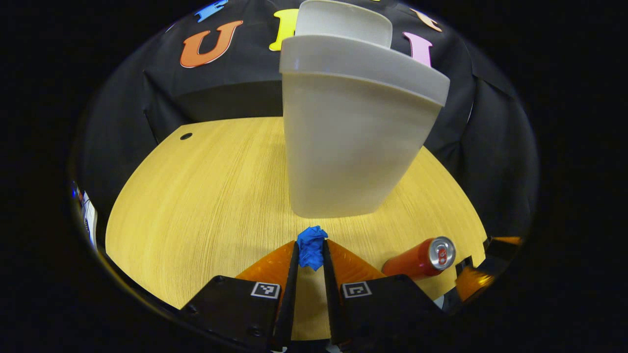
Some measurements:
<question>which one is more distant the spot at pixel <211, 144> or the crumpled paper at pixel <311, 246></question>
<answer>Comparing the spot at pixel <211, 144> with the crumpled paper at pixel <311, 246>, the object at greater depth is the spot at pixel <211, 144>.</answer>
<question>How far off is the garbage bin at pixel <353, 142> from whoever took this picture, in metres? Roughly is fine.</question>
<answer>Along the camera's viewing axis, the garbage bin at pixel <353, 142> is 0.14 m out.</answer>
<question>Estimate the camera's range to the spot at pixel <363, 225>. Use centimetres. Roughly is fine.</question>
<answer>The spot at pixel <363, 225> has a depth from the camera of 24 cm.</answer>
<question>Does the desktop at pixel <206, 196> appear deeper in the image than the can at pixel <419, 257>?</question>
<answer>Yes.</answer>
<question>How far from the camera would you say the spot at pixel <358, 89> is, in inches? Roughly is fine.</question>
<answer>Looking through the camera, the spot at pixel <358, 89> is about 4 in away.</answer>
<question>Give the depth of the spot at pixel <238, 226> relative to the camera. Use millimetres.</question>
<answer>In camera coordinates, the spot at pixel <238, 226> has a depth of 211 mm.</answer>
